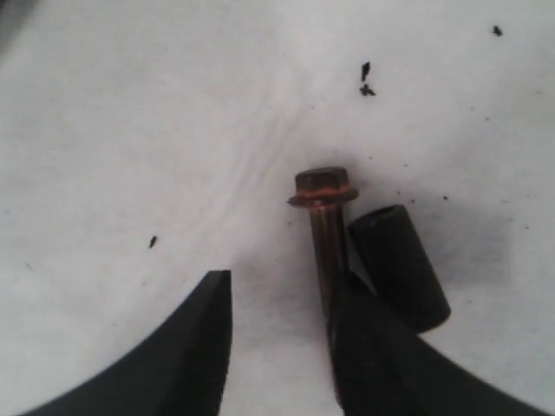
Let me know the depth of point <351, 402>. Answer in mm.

95 mm

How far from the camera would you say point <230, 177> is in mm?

135 mm

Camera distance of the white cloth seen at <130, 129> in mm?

136 mm

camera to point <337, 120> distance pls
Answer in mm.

133 mm

